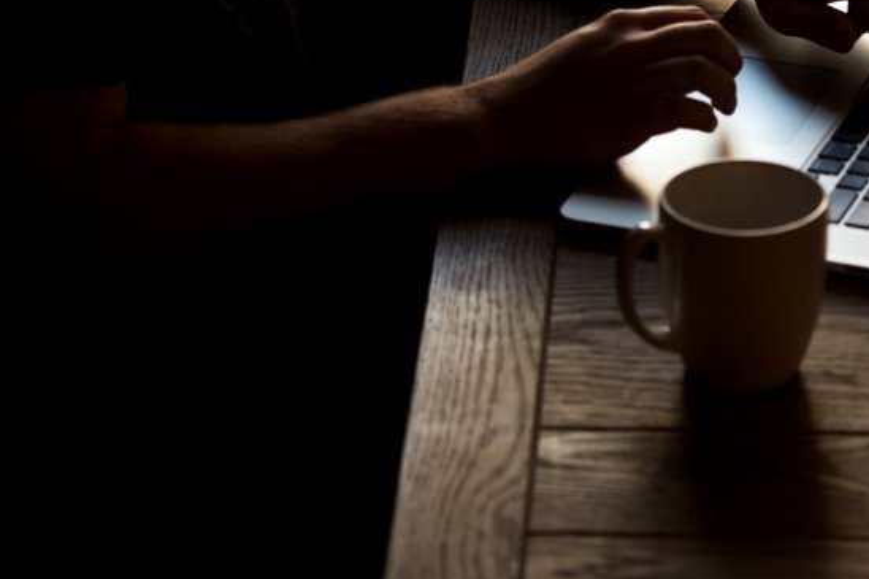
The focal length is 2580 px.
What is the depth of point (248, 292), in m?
1.396
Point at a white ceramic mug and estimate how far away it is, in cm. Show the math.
Location: (735, 270)
Edges: (722, 386), (747, 161)
Apparent size = √((747 - 722)² + (386 - 161)²) = 226 px
Physical size ≈ 10.2 cm
Depth = focal length · physical size / apparent size = 2580 · 10.2 / 226 = 116.4 cm
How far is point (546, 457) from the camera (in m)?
1.141
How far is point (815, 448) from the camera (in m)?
1.147
